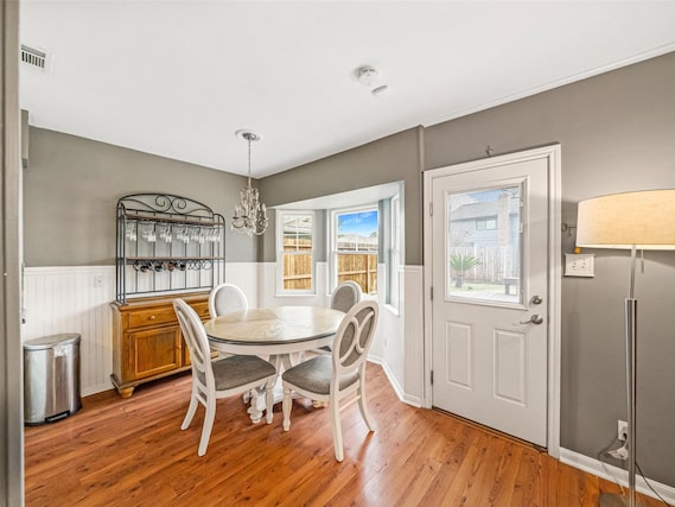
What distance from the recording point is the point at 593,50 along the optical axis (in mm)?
1643

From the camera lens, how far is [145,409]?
2.60 meters

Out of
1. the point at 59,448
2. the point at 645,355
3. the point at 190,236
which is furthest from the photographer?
the point at 190,236

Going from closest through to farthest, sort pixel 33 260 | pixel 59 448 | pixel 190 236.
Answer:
pixel 59 448 → pixel 33 260 → pixel 190 236

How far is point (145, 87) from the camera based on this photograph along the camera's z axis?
6.67ft

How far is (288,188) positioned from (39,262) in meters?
2.56

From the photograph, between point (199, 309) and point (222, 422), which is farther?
point (199, 309)

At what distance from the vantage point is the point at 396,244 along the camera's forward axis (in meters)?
3.26

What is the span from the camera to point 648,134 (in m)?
1.66

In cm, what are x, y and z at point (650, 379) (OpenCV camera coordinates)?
(177, 71, 165)

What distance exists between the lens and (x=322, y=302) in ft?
14.2

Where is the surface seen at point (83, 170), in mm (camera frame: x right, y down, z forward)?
(-2467, -809, 2916)

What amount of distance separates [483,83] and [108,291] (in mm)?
3789

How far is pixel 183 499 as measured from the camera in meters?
1.65

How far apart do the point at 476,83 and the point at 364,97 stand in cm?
75

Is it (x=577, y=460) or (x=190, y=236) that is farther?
(x=190, y=236)

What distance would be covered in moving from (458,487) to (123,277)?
131 inches

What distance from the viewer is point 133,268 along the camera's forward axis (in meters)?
3.22

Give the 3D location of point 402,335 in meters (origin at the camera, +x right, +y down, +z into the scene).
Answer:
(0.61, 0.76, 2.75)

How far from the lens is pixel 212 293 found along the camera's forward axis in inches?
117

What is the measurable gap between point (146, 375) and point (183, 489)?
1.51 m

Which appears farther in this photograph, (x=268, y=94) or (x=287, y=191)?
(x=287, y=191)

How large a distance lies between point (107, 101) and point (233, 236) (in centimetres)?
213
